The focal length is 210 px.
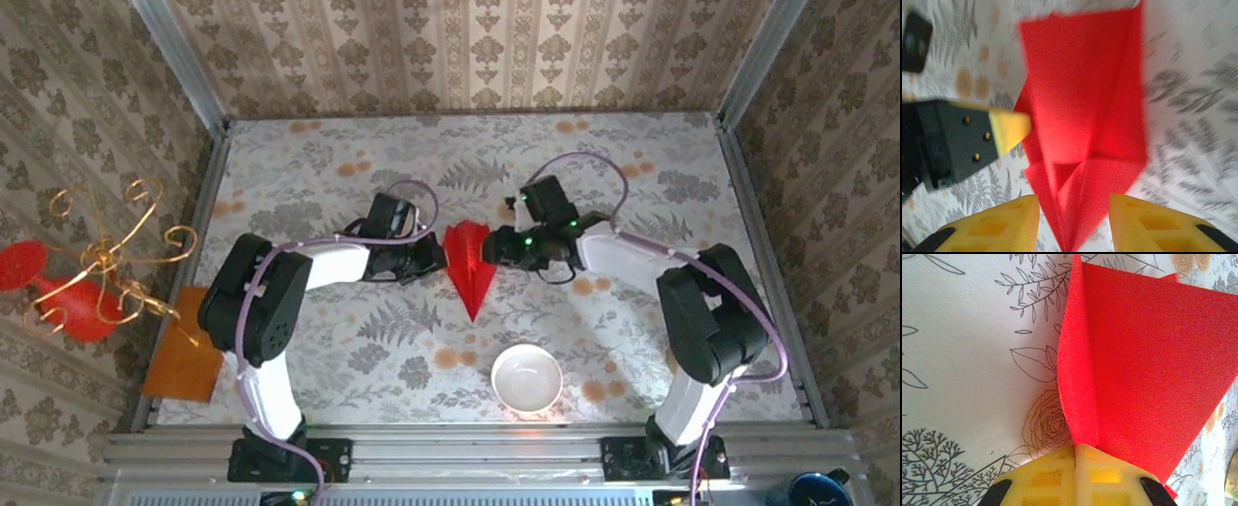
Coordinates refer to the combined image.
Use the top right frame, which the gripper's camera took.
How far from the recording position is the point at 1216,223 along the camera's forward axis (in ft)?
0.39

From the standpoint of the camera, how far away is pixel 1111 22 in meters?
0.14

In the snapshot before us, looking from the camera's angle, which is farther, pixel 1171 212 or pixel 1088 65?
pixel 1088 65

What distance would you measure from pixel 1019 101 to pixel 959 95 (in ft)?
0.42

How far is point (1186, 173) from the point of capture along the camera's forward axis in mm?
127

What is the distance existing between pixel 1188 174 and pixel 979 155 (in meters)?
0.14

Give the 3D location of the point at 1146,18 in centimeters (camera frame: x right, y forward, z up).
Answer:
(5.0, 13.4, 7.1)

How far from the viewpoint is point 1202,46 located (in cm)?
11.8

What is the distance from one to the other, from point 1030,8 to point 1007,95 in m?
0.09

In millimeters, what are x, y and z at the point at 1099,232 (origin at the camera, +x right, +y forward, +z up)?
(22, 164, -86)

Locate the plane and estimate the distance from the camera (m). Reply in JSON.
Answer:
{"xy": [1085, 105], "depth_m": 0.151}

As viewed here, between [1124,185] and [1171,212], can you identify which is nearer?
[1171,212]

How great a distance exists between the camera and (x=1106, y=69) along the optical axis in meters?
0.15

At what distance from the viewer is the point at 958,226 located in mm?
64

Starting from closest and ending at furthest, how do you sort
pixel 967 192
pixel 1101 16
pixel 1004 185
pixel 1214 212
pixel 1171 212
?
pixel 1171 212 → pixel 1214 212 → pixel 1101 16 → pixel 1004 185 → pixel 967 192

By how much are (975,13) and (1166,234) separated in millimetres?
285

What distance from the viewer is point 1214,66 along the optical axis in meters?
0.12

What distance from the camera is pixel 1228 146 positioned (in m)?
0.11
